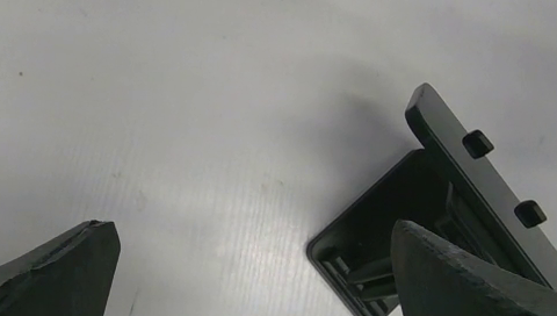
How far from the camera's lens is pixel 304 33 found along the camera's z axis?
34.9 cm

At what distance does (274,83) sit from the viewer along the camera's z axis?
339 millimetres

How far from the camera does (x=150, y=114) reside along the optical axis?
0.315 m

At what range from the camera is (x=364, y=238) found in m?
0.317

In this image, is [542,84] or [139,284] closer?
[139,284]

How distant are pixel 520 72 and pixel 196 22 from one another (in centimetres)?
24.6

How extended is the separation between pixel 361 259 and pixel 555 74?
8.81 inches

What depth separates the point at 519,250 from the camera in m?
0.243

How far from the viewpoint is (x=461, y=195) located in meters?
0.244

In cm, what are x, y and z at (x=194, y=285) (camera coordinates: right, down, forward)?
(-5.2, 7.9, 30.9)

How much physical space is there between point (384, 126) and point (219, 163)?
4.69 inches

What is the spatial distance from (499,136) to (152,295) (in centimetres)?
27.1

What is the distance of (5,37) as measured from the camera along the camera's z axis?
0.299 meters

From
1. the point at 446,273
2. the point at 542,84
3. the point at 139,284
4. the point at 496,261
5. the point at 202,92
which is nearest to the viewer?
the point at 446,273

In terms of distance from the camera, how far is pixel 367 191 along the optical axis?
34.2cm

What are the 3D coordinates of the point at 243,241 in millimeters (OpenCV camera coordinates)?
(-23, 53, 320)

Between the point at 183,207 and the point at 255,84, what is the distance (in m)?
0.094

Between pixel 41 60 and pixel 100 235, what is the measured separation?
210mm

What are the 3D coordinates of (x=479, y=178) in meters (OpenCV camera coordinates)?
(0.102, 0.011, 0.260)

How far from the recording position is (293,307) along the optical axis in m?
0.323

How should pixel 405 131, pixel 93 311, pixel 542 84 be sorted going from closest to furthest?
pixel 93 311 → pixel 405 131 → pixel 542 84

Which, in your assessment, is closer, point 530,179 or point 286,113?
point 286,113

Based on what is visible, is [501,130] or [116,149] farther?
[501,130]
